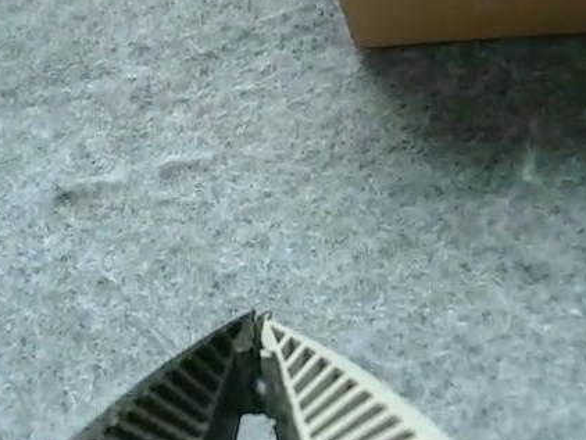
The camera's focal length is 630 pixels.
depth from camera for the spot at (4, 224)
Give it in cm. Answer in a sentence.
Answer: The camera is separated from the spot at (4, 224) by 19.0 centimeters.
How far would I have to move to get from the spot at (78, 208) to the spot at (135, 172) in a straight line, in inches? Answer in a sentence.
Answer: The spot at (78, 208) and the spot at (135, 172) are 0.8 inches apart.
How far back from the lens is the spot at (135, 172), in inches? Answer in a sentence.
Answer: Looking through the camera, the spot at (135, 172) is about 7.1 inches away.
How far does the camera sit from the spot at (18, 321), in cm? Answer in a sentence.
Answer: The camera is separated from the spot at (18, 321) by 17.9 centimeters.
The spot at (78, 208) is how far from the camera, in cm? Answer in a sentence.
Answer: In this image, the depth of the spot at (78, 208) is roughly 18.3 centimeters.
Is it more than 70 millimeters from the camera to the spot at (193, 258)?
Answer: yes
